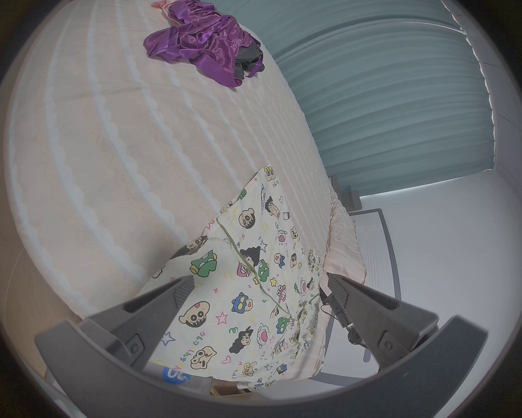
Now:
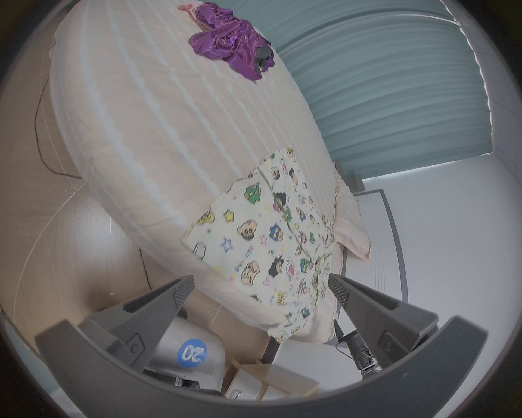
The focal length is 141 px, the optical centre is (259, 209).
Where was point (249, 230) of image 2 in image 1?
[199, 314]
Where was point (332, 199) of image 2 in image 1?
[326, 224]
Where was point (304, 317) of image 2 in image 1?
[280, 373]
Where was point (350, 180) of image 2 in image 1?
[346, 197]
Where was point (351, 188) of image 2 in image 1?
[348, 208]
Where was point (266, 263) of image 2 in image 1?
[225, 342]
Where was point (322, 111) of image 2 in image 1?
[320, 123]
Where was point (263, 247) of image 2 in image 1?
[221, 327]
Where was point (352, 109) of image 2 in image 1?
[352, 123]
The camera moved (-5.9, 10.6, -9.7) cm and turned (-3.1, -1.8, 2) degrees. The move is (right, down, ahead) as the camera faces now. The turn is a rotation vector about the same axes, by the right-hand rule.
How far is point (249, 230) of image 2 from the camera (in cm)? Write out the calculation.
Match in image 1: (199, 314)
Lens distortion: too large to triangulate
Depth ≈ 27.5 cm
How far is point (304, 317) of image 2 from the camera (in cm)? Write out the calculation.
Match in image 1: (280, 373)
Lens distortion: too large to triangulate
Depth ≈ 38.1 cm
